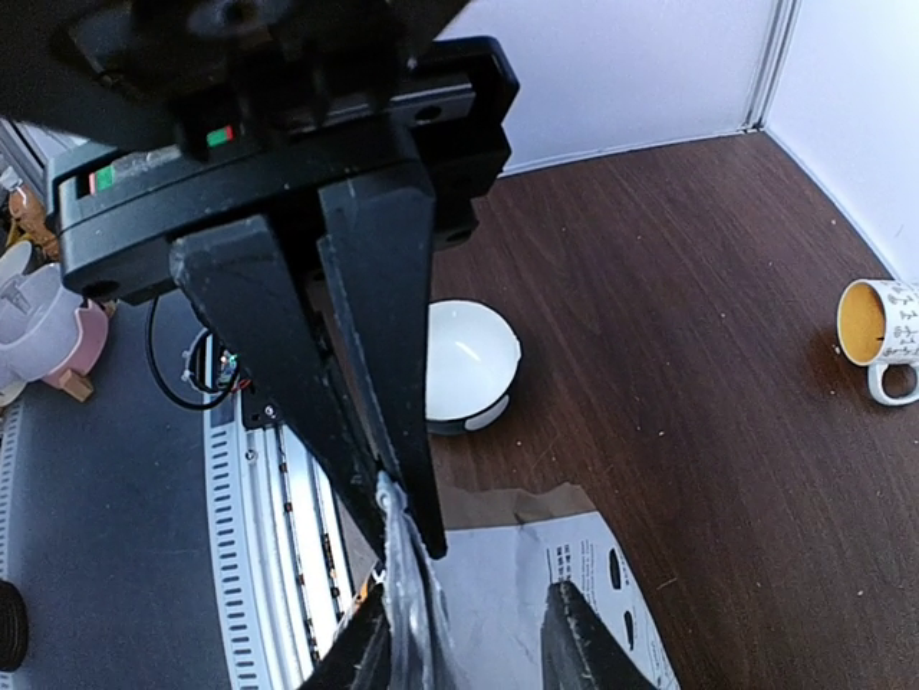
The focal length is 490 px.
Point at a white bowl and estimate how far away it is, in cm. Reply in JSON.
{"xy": [474, 345], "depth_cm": 43.9}
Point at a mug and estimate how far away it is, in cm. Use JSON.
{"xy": [879, 309], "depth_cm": 36.0}
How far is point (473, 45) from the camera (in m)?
0.09
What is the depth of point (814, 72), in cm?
50.1
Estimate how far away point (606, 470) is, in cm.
38.8
